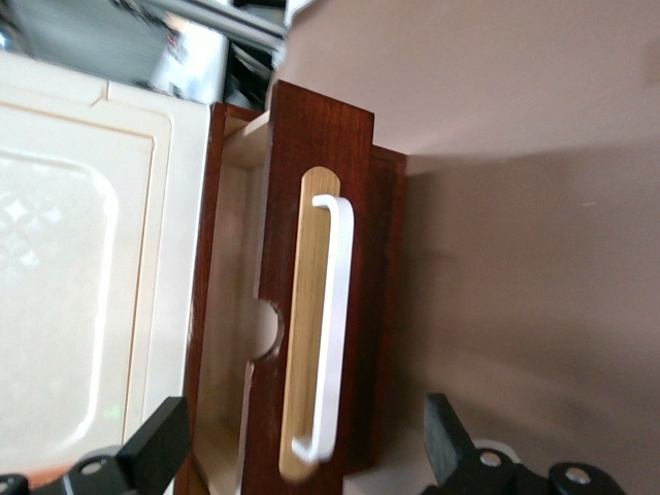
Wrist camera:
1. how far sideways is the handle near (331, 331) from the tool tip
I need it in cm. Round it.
About 1cm right, I think.
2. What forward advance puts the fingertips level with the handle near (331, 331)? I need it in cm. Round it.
That'd be 8cm.
